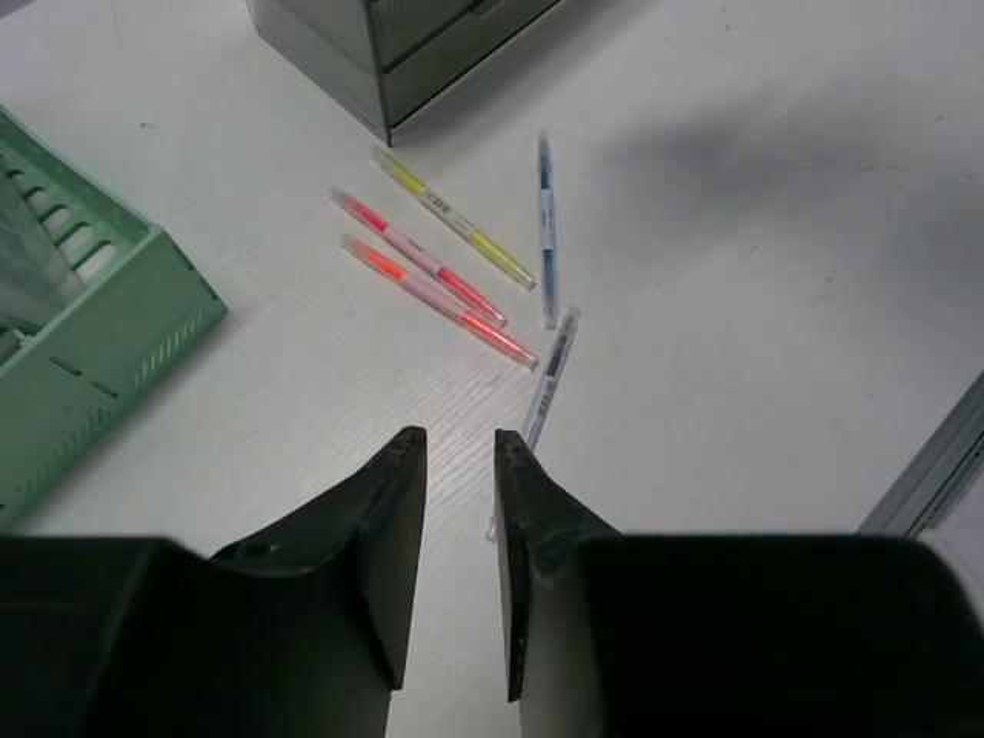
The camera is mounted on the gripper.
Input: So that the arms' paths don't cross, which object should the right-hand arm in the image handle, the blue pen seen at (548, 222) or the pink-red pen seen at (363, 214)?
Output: the blue pen
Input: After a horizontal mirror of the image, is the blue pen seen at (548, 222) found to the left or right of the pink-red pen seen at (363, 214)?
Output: left
